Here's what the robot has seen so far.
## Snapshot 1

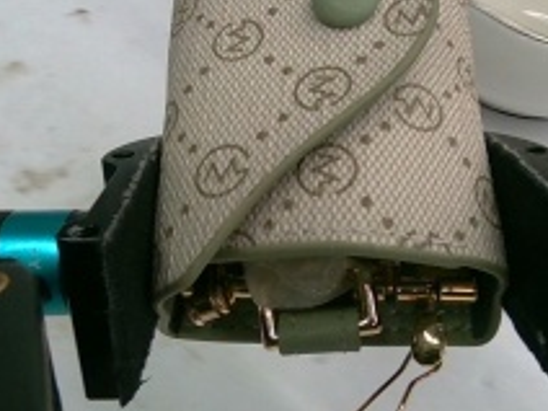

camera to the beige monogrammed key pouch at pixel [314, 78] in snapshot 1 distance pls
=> 3.6 inches
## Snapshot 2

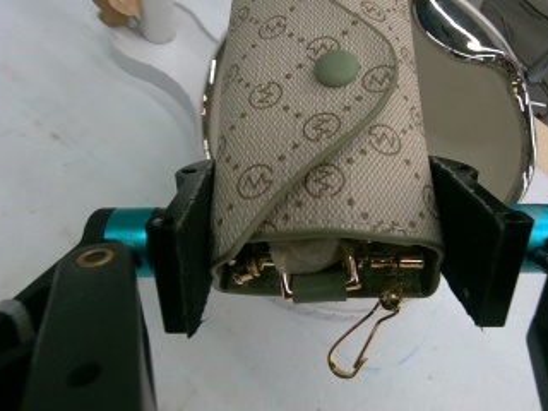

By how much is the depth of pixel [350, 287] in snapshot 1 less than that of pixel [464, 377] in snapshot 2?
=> 4.1 inches
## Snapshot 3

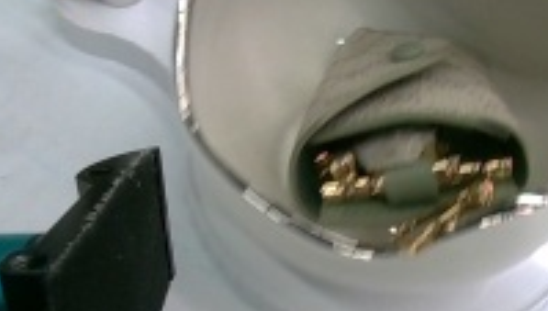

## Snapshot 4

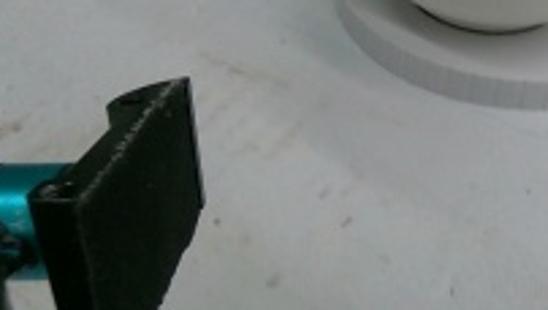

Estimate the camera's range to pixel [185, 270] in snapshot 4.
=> 7.7 inches
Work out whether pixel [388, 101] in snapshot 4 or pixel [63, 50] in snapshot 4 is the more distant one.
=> pixel [63, 50] in snapshot 4
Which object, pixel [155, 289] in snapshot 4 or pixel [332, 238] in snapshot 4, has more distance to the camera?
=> pixel [332, 238] in snapshot 4
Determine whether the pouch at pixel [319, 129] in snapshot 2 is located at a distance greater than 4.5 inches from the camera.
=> no
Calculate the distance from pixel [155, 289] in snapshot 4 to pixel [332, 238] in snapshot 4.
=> 4.3 inches
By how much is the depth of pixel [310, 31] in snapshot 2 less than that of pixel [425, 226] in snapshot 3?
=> 1.8 inches
